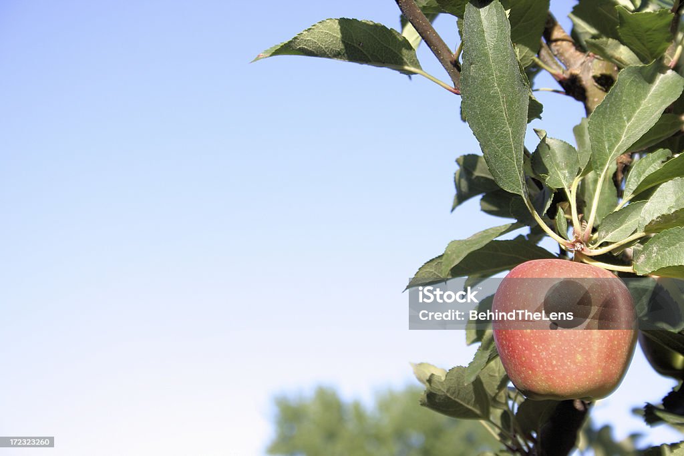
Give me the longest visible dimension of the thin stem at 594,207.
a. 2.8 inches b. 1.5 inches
b

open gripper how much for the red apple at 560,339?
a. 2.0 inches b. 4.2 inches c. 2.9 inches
c

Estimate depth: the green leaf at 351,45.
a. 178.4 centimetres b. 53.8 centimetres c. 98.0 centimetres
b

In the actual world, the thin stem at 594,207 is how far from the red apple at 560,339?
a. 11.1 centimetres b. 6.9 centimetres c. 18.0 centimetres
b

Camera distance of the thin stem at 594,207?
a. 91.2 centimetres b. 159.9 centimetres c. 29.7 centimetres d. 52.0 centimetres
d

